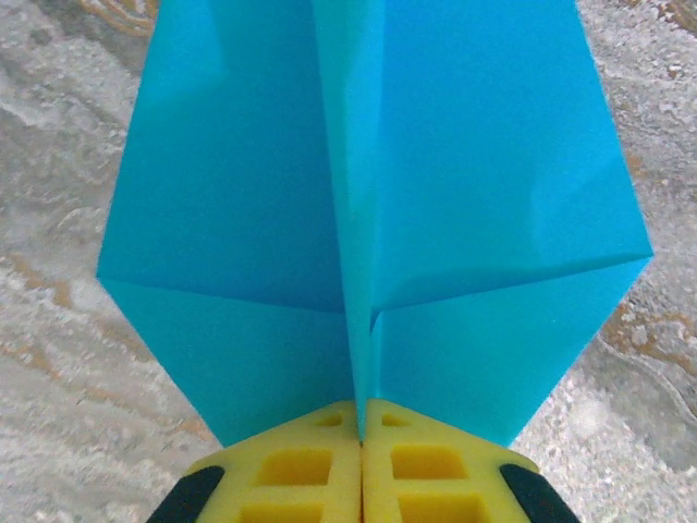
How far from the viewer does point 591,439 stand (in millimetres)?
128

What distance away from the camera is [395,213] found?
83 millimetres

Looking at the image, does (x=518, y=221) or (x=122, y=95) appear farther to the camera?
(x=122, y=95)

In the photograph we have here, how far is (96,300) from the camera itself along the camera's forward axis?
0.113 metres

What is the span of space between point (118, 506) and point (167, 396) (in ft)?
0.116

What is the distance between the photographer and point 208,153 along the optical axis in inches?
3.34

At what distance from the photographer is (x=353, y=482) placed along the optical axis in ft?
0.196

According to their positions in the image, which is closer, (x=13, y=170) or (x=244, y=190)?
(x=244, y=190)

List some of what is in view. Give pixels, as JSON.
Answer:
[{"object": "paper plane", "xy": [371, 197]}]

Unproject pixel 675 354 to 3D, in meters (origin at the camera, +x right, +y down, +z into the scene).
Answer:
(0.097, 0.028, 0.127)

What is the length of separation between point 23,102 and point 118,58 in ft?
0.086

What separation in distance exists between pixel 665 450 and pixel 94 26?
20.1 centimetres

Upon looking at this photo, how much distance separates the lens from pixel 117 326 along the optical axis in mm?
114

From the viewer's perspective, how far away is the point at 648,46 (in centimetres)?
11.7

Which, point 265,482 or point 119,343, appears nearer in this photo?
point 265,482

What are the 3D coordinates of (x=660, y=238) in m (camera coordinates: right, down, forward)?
(0.089, -0.007, 0.123)

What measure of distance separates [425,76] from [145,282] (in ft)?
0.222

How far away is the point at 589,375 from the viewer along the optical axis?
0.413 feet
